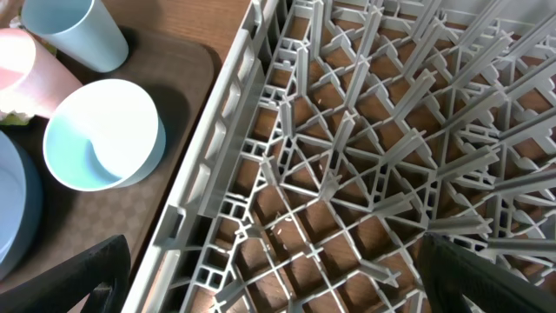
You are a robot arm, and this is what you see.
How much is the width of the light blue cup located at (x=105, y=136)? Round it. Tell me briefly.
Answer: That'd be about 12 cm.
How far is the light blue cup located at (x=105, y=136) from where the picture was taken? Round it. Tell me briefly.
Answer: 33 cm from the camera.
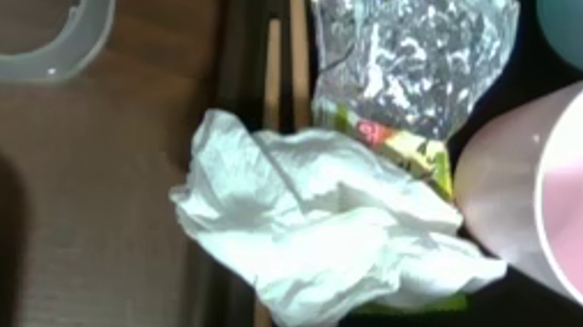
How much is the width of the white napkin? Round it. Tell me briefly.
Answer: That'd be about 7 cm.
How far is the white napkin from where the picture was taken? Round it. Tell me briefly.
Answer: 25 cm from the camera.
